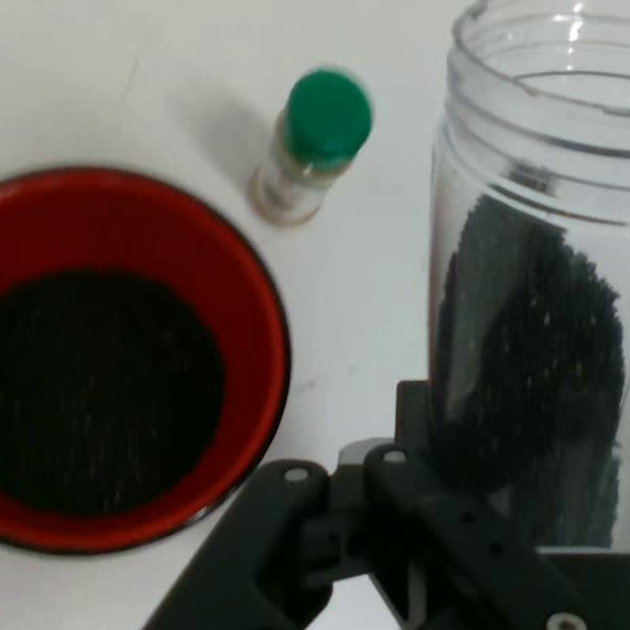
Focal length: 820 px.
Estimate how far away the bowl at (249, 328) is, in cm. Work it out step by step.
Actual size ~ 15.7 cm
Edge pixels: (134, 173), (134, 546)
Apparent size = 546 - 173 = 373 px
Depth = focal length * actual size / apparent size = 820 * 15.7 / 373 = 34.5 cm
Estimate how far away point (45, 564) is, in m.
0.372
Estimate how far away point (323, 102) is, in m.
0.348
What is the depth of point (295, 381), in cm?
42.9
